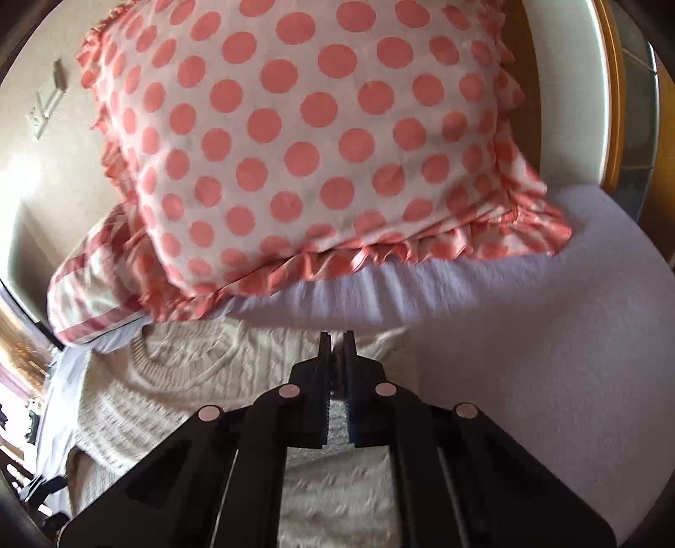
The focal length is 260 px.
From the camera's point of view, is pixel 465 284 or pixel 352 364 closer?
pixel 352 364

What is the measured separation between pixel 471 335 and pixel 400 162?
0.486 ft

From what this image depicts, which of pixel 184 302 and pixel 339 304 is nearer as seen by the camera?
pixel 339 304

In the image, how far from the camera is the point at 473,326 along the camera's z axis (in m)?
0.177

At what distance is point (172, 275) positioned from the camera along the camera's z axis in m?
0.262

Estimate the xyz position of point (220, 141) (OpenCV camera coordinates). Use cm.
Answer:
(-9.6, -11.0, 17.9)

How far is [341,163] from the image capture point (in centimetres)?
19.5

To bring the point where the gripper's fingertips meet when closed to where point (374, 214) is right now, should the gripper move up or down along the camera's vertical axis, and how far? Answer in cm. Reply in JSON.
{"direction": "up", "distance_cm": 8.9}

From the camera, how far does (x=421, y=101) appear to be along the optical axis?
0.546ft

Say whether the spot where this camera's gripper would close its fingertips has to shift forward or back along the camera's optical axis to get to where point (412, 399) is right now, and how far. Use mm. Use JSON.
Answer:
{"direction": "back", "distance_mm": 58}

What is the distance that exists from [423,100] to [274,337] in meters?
0.236

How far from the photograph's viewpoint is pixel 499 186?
238mm

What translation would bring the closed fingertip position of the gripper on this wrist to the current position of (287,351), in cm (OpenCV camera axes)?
(-4.2, 2.6, 7.5)

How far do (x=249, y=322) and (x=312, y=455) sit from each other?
0.148 m

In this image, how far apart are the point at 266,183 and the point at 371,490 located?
0.235 meters

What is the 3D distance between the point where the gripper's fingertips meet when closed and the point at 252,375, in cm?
11.0

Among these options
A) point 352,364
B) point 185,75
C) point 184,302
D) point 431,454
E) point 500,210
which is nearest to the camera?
point 431,454

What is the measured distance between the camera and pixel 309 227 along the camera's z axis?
22.7 cm

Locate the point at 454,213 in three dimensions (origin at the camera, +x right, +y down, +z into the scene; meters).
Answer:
(0.114, -0.060, 0.233)

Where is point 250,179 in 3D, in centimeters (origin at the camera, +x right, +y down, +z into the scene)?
(-7.3, -8.0, 20.0)

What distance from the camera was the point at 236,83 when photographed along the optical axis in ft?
0.491

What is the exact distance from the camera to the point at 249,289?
0.280 meters

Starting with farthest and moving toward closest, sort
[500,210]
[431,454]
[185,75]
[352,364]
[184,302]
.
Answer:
[184,302] > [500,210] > [185,75] > [352,364] > [431,454]

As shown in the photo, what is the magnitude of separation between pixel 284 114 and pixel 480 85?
17.1 centimetres

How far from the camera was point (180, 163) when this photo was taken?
0.613 feet

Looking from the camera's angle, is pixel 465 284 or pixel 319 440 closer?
pixel 319 440

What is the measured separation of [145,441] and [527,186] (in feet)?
1.638
